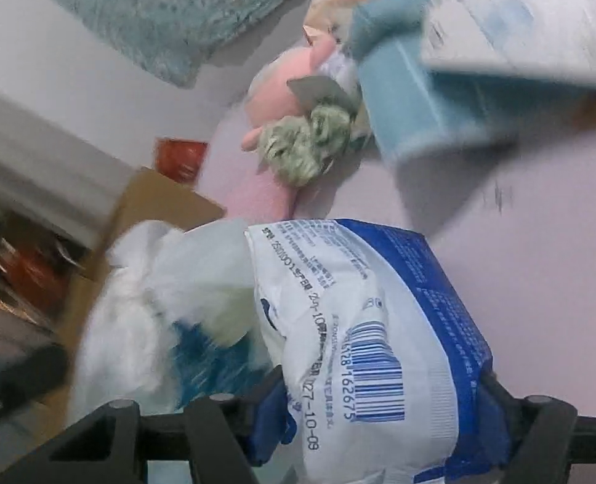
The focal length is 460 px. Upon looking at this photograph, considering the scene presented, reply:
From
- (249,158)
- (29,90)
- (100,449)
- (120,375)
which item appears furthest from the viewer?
(29,90)

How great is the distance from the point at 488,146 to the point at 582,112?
0.052 metres

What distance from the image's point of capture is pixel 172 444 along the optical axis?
0.281ft

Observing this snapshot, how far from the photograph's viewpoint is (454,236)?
20.1 cm

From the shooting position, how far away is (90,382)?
0.257 metres

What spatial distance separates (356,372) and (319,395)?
0.012 meters

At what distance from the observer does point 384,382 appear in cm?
11.5

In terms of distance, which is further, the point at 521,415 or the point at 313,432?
the point at 313,432

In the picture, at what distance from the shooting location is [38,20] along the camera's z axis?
1592 millimetres

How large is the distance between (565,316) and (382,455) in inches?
3.17

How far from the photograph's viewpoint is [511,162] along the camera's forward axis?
18.9 centimetres

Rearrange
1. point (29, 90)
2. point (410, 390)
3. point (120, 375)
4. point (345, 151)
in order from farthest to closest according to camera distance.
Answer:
point (29, 90), point (345, 151), point (120, 375), point (410, 390)

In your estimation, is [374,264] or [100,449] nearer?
[100,449]

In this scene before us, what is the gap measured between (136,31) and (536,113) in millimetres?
1773

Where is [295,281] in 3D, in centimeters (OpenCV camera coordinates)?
(-0.1, 1.2, 13.8)

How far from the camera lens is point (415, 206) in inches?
9.29

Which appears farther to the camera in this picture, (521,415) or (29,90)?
(29,90)

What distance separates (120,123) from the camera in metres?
1.842

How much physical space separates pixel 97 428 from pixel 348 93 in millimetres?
296

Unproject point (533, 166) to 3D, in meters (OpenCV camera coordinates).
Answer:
(0.100, -0.035, 0.177)

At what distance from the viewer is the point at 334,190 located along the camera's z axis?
32.1 cm

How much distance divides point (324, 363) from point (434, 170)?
0.488 feet

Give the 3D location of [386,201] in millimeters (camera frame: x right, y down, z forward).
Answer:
(51, -24, 261)
